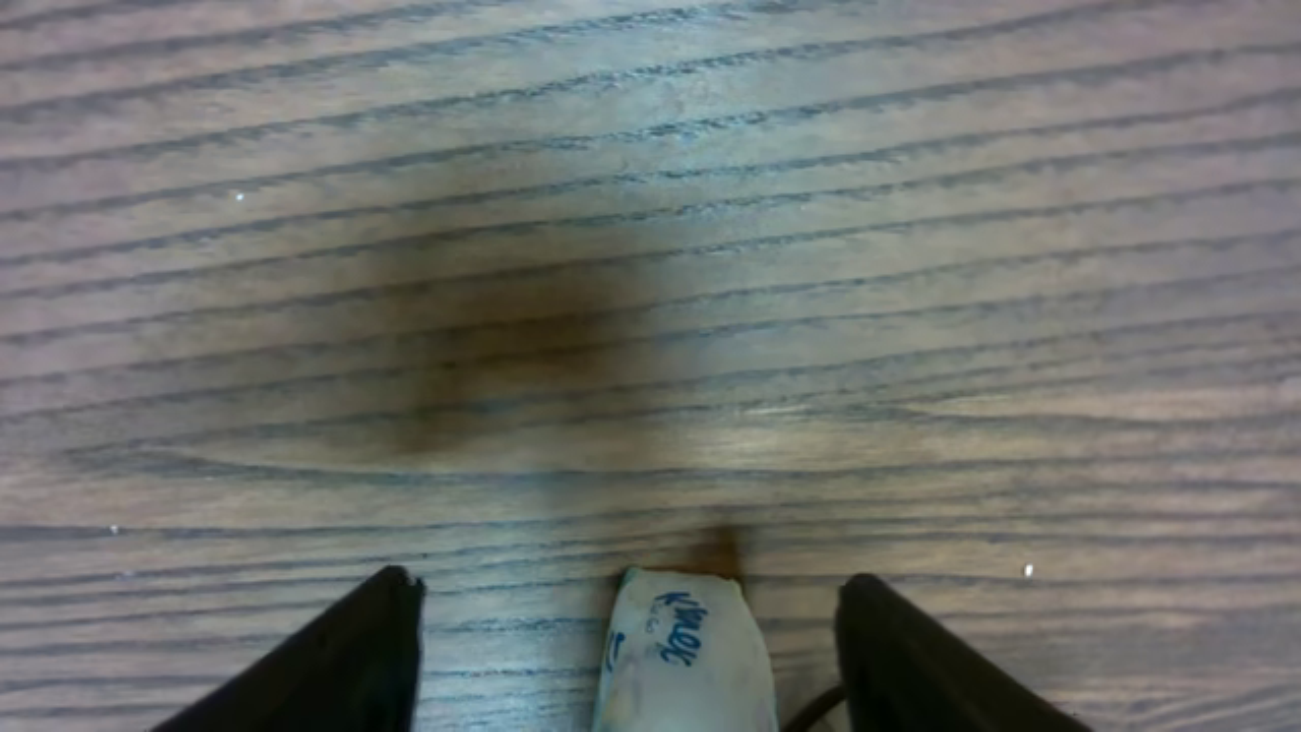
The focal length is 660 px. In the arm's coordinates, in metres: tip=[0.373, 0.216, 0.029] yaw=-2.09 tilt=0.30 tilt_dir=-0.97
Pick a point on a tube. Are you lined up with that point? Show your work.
Tube: at (682, 655)
Going straight down, the gripper lands at: (620, 514)
Gap right in the image ~ 0.005 m
Gap up in the image ~ -0.010 m
Image right, in the arm's axes = (cos(yaw), sin(yaw)) = (cos(-2.09), sin(-2.09)) = (-0.496, -0.868)
Image up, in the arm's axes = (-sin(yaw), cos(yaw)) = (0.868, -0.496)
Move = gap right * image right + gap up * image up = 0.005 * (-0.496, -0.868) + (-0.010) * (0.868, -0.496) = (-0.011, 0.001) m
Target = tip + move = (0.373, 0.216) + (-0.011, 0.001) = (0.362, 0.217) m
Distance to move = sqrt((-0.011)**2 + 0.001**2) = 0.011 m
Lined up (within 0.02 m)? 0.011 < 0.02, so yes
